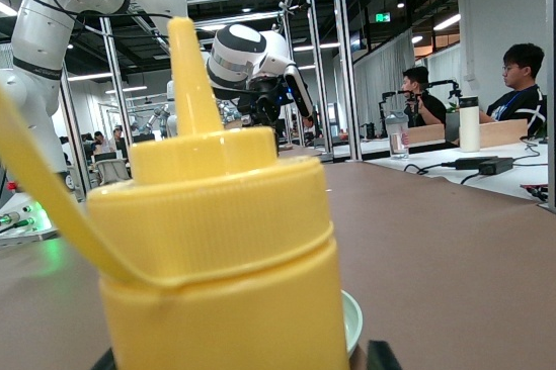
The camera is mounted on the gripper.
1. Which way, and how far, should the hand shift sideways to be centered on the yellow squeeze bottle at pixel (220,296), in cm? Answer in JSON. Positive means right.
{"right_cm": -0.5}
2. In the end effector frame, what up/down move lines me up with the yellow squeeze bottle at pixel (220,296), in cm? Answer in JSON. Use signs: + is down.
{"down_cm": -4.7}
